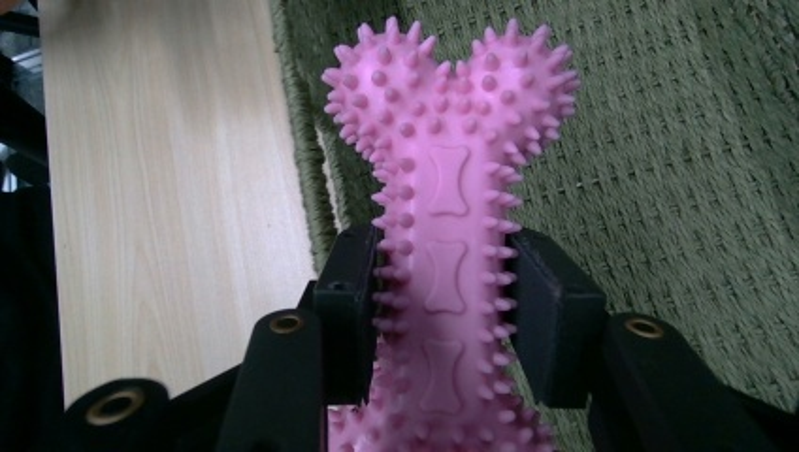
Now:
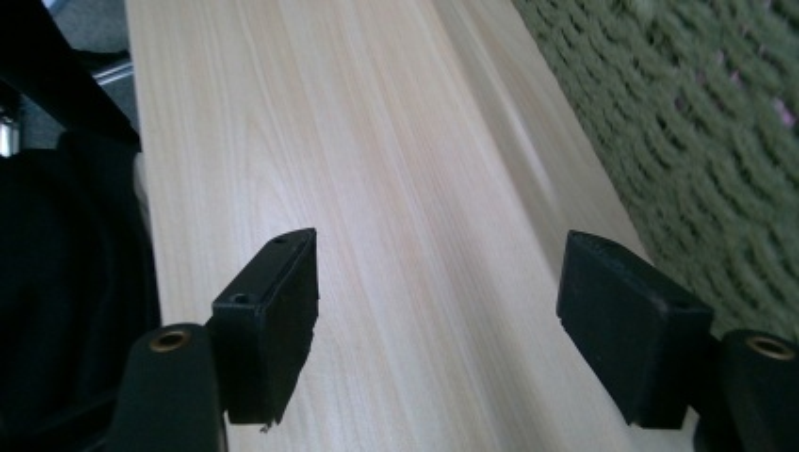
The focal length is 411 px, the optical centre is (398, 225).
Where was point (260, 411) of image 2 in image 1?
on the gripper
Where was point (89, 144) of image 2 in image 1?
[37, 209]
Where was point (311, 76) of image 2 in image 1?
[188, 212]
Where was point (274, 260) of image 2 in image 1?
on the gripper
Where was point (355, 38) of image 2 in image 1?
[225, 179]
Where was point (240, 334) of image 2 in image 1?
on the gripper
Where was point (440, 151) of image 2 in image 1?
[276, 297]
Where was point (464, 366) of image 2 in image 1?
out of view
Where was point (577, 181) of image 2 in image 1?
hidden
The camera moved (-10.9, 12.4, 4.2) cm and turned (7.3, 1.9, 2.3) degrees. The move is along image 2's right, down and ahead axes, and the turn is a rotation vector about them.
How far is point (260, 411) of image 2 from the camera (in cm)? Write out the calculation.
In image 1: it moves with the camera, so can't triangulate
Depth: about 7.1 cm
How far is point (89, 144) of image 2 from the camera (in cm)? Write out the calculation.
In image 1: (37, 209)
Lens distortion: small
With the camera's turn undone = (37, 209) rotated by (-7.3, -1.9, -2.3) degrees = (11, 277)
Shift in y = 277 - 144 = 133 px
Pixels from centre = 277 - 225 = 52 px
Depth = (focal length * move down - pixels from centre * move ahead) / shift = (411 * 12.4 - 52 * 4.2) / 133 = (5096.4 - 218.4) / 133 = 4878 / 133 = 36.7 cm
